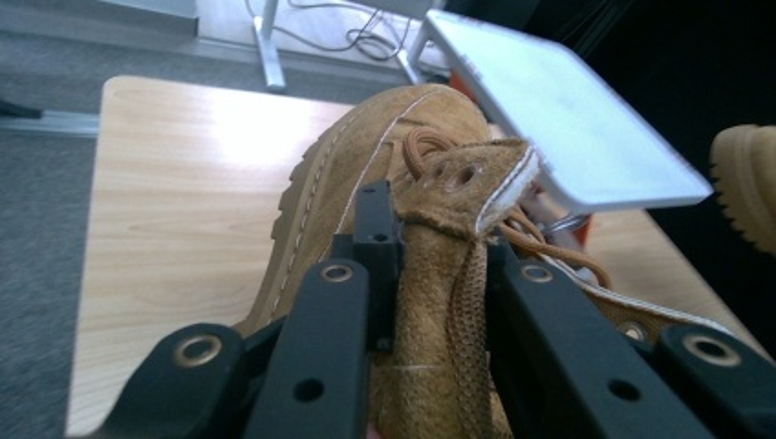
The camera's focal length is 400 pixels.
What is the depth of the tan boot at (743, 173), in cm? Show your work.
True size ≈ 12.2 cm
Endpoints: (743, 127), (743, 235)
Size in pixels = 235 - 127 = 108 px
Distance from the camera = focal length · true size / size in pixels = 400 · 12.2 / 108 = 45.2 cm
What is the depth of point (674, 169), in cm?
39.3
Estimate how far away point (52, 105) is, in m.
1.09
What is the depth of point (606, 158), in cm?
34.3
